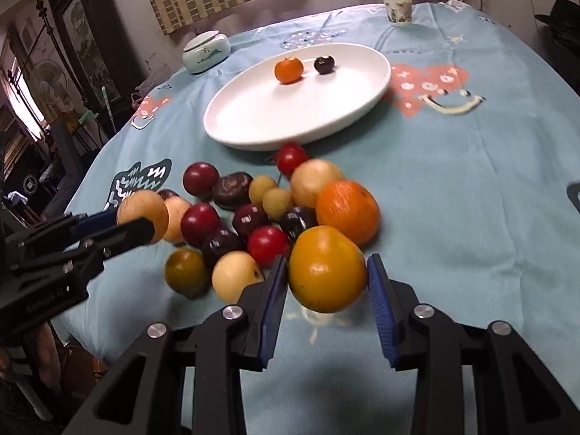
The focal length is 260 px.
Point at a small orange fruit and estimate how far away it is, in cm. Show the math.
Position in the image: (345, 206)
Endpoints: (320, 193), (378, 225)
Size in pixels = sqrt((378 - 320)**2 + (225 - 193)**2) = 66 px
Physical size ~ 4.6 cm
Distance from the camera = focal length * physical size / size in pixels = 260 * 4.6 / 66 = 18.1 cm
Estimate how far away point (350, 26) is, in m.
0.538
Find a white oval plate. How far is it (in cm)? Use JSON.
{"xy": [257, 113], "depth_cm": 34.2}
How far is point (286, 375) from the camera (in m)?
0.138
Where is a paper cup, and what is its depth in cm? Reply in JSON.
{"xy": [398, 2], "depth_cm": 45.1}
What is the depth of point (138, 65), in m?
1.300
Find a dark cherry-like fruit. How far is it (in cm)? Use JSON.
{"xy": [231, 191], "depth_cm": 23.7}
